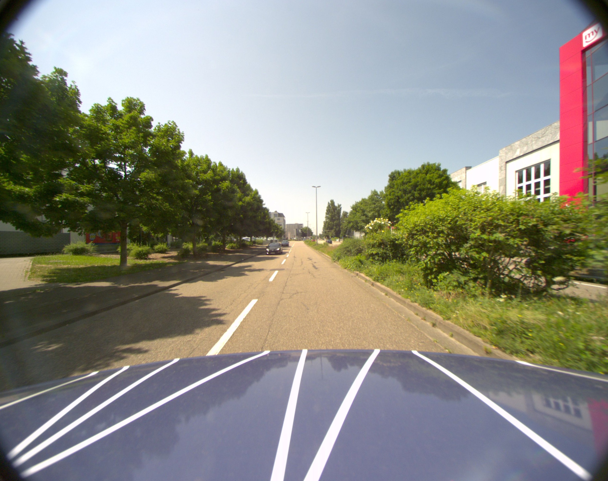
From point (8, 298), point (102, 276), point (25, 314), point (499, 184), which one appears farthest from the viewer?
point (499, 184)

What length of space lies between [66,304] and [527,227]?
35.7ft

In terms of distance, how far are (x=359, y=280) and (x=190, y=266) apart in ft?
35.9

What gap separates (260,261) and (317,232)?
784 inches

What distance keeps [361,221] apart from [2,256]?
51.9m

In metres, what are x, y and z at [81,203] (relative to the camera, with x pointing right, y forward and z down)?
(-8.06, 7.70, -1.44)

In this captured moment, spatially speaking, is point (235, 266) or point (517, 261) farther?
point (235, 266)

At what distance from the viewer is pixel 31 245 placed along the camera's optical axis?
14.3 metres

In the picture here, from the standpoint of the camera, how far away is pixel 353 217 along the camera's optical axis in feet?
225

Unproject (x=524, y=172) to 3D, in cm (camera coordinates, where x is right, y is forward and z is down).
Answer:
(2670, 2599, -860)

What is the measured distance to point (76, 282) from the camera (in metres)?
8.27

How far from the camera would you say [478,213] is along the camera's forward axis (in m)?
4.56

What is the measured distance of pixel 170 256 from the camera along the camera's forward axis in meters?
18.7

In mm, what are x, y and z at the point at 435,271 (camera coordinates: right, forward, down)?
(2848, 4666, 622)

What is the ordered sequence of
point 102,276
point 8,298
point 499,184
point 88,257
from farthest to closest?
1. point 499,184
2. point 88,257
3. point 102,276
4. point 8,298

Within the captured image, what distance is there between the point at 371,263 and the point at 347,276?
123cm

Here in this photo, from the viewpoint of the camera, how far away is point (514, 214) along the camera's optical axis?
4.21 m

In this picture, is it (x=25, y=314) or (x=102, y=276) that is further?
(x=102, y=276)

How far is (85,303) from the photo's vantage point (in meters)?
5.85

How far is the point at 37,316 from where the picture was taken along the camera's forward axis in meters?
4.89

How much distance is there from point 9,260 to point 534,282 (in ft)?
76.9

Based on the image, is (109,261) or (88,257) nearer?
(109,261)

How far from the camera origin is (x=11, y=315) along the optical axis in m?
4.88
